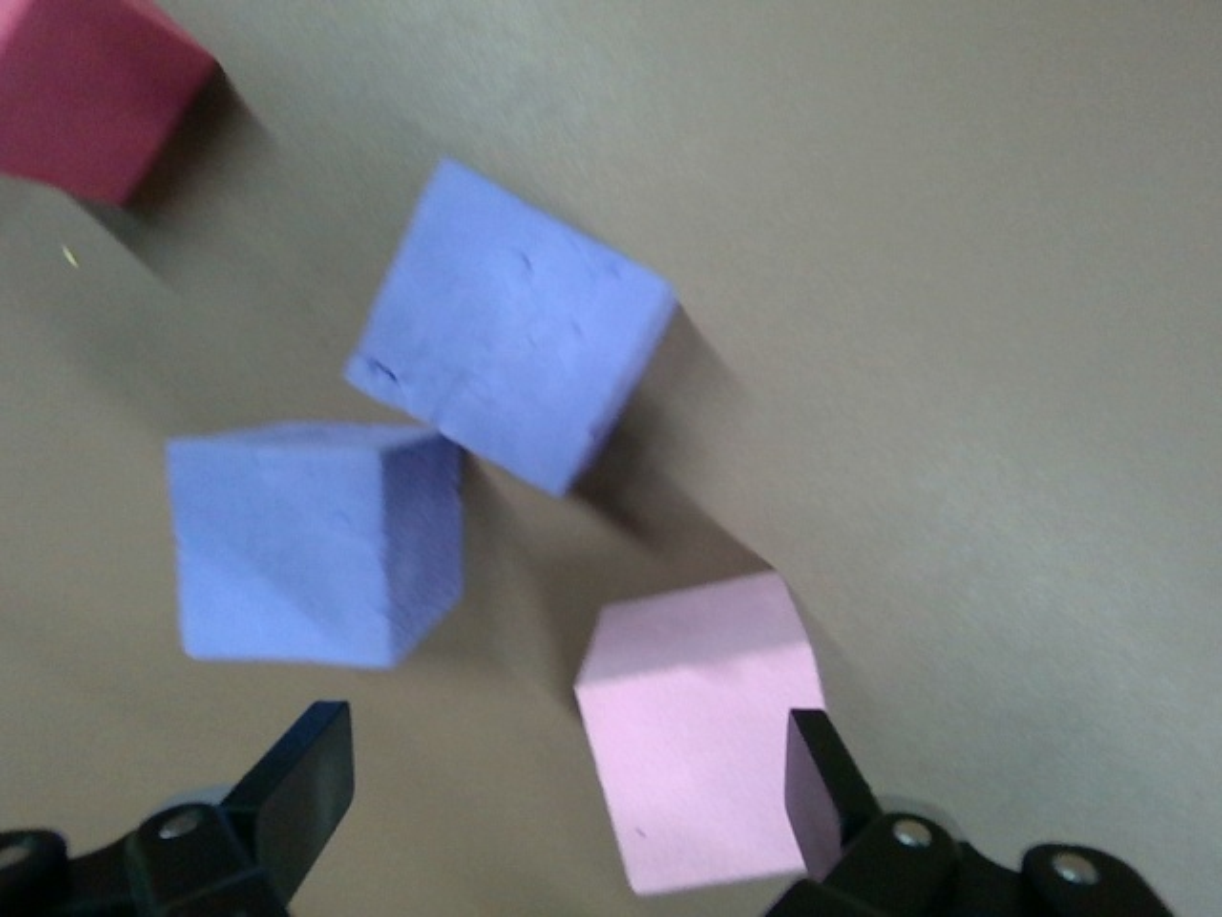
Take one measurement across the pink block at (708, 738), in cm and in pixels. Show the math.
Actual size ≈ 8.1 cm
Edge pixels: (678, 593), (738, 879)
Apparent size = √((738 - 678)² + (879 - 593)²) = 292 px
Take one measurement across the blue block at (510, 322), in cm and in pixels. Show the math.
Actual size ≈ 5.8 cm
Edge pixels: (448, 436), (564, 225)
Apparent size = √((564 - 448)² + (436 - 225)²) = 241 px
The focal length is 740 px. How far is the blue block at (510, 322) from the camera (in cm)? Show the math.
Distance = focal length × actual size / apparent size = 740 × 5.8 / 241 = 17.8 cm
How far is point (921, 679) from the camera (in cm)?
24.0
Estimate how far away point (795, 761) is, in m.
0.143
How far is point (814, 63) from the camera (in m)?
0.215
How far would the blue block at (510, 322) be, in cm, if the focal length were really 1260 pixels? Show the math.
Distance = focal length × actual size / apparent size = 1260 × 5.8 / 241 = 30.3 cm
